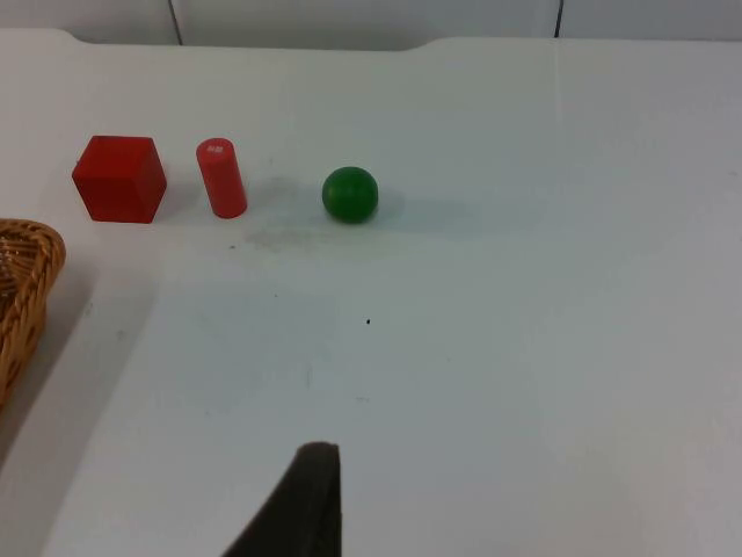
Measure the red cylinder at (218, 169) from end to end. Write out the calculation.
Actual size ≈ 6.5 cm
Endpoints: (211, 138), (231, 217)
Size in the image = √((231 - 211)² + (217 - 138)²) = 81 px
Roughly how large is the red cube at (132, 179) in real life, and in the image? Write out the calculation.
Actual size ≈ 7.2 cm
Endpoints: (73, 179), (165, 179)
Size in the image = 165 - 73 = 92 px
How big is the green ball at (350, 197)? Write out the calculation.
Actual size ≈ 4.2 cm
Endpoints: (350, 167), (350, 222)
Size in the image = 222 - 167 = 55 px
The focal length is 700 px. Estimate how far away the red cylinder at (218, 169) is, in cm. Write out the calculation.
Distance from the camera = focal length · actual size / size in the image = 700 · 6.5 / 81 = 56.2 cm
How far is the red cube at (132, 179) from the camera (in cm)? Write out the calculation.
Distance from the camera = focal length · actual size / size in the image = 700 · 7.2 / 92 = 54.8 cm
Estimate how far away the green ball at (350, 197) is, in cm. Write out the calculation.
Distance from the camera = focal length · actual size / size in the image = 700 · 4.2 / 55 = 53.5 cm
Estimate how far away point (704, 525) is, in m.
0.396
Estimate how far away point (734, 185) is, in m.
0.576
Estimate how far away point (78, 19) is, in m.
0.772
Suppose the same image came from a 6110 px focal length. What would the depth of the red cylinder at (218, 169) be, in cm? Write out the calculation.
Distance from the camera = focal length · actual size / size in the image = 6110 · 6.5 / 81 = 490.3 cm
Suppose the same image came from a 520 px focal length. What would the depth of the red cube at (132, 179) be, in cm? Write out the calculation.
Distance from the camera = focal length · actual size / size in the image = 520 · 7.2 / 92 = 40.7 cm
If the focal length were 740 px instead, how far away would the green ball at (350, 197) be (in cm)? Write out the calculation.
Distance from the camera = focal length · actual size / size in the image = 740 · 4.2 / 55 = 56.5 cm
